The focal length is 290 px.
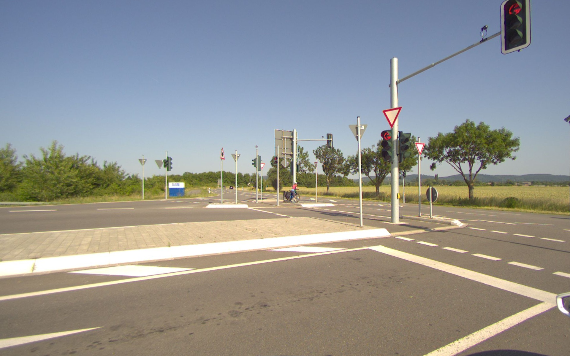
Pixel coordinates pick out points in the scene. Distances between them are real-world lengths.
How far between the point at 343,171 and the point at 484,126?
77.0ft

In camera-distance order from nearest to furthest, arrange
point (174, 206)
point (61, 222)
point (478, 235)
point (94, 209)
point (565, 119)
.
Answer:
point (478, 235) < point (61, 222) < point (94, 209) < point (174, 206) < point (565, 119)

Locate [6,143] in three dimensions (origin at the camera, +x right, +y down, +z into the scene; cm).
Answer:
(-2900, -362, 3017)

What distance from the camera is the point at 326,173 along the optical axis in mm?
59991

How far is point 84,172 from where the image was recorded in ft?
108

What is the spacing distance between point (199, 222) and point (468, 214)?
41.9 feet

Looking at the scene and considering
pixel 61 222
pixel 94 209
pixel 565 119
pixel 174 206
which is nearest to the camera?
pixel 61 222

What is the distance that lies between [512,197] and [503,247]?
2951 cm

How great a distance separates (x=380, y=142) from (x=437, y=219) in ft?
12.0

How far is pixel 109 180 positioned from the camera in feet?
117

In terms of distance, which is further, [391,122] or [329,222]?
[391,122]

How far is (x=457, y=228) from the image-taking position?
930cm

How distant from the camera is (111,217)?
10391 millimetres

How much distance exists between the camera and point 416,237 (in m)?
7.71

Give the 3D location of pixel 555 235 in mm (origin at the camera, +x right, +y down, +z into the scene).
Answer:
(7949, 1571, 8657)

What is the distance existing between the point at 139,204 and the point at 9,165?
2545 centimetres

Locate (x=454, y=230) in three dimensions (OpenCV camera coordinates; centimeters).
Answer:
(505, 148, 884)

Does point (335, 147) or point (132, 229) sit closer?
point (132, 229)

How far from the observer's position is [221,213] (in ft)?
41.3

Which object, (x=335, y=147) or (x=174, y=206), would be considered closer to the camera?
(x=174, y=206)

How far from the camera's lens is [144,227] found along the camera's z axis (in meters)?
7.55

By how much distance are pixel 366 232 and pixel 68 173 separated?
3218 cm

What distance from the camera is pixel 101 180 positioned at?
3500 centimetres
